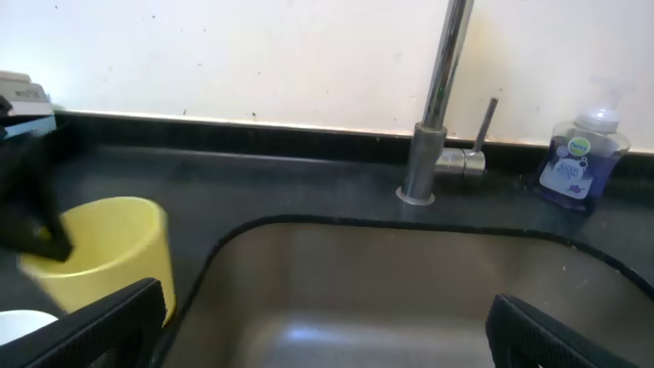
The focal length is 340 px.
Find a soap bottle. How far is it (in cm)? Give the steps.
Location: (589, 146)
Endpoints: (558, 204), (605, 109)
Size in pixels = sqrt((605 - 558)**2 + (204 - 109)**2) = 106 px
Actual size ~ 13.2 cm
Distance = focal length * actual size / size in pixels = 340 * 13.2 / 106 = 42.3 cm
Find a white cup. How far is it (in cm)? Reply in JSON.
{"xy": [21, 322], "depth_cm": 23.9}
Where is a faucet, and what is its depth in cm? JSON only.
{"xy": [453, 159], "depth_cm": 39.7}
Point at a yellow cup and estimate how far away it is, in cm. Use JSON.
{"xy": [114, 226], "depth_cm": 23.9}
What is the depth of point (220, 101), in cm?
46.7
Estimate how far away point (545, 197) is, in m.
0.45
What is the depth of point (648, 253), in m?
0.36
